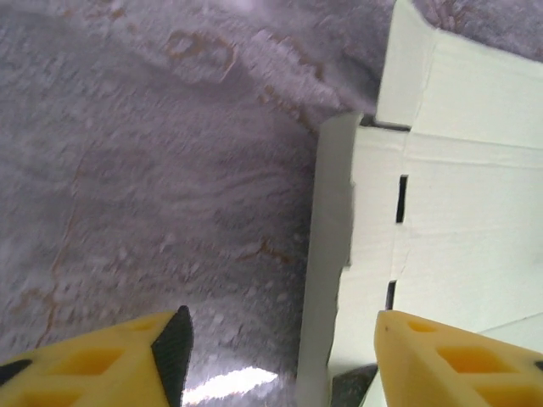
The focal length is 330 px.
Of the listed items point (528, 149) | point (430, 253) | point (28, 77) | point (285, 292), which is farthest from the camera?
point (528, 149)

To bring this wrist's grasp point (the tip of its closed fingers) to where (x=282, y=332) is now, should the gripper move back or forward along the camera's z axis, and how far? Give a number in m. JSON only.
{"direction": "forward", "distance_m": 0.031}

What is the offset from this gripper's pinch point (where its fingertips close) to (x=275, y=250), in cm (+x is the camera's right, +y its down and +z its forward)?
(-0.1, -1.8, 2.8)

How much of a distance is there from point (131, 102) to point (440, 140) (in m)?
0.124

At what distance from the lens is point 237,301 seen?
0.378 feet

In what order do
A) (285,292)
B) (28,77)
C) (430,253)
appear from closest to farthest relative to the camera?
(28,77), (285,292), (430,253)

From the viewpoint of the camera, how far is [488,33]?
0.561ft

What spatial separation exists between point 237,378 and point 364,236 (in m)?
0.070

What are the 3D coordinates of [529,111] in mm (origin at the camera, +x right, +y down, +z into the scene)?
(135, -49, 175)

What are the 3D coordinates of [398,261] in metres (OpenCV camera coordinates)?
(0.052, 0.024, 0.141)

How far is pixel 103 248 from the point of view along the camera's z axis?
0.095m

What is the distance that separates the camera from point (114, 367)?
0.201 feet

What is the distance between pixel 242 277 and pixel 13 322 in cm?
6.5

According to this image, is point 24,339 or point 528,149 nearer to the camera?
point 24,339

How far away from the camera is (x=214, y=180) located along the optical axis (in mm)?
109

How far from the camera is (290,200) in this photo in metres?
0.123

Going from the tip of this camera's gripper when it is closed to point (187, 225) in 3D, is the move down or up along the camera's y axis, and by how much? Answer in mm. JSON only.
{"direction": "up", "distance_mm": 28}

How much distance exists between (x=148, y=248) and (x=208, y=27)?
7.2cm

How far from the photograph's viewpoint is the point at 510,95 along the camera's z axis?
0.540 feet

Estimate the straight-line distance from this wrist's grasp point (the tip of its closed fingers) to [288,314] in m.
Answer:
0.033

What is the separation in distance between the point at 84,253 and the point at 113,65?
0.054 m

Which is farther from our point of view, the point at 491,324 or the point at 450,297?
the point at 491,324

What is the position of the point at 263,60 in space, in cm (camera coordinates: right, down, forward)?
(-0.4, -5.0, 11.5)

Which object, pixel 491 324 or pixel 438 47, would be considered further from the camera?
pixel 491 324

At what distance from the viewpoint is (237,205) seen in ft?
0.373

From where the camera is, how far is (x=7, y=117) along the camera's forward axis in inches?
3.30
